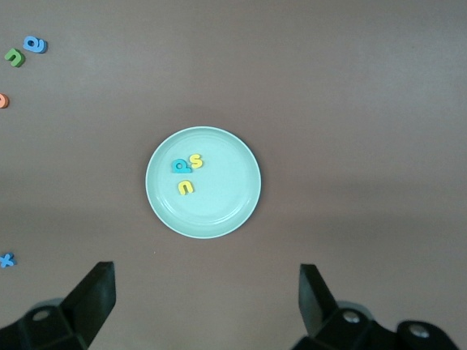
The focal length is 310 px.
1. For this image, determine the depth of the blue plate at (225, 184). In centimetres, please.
Estimated at 56.2 centimetres.
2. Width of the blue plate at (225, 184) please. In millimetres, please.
197 millimetres or so.
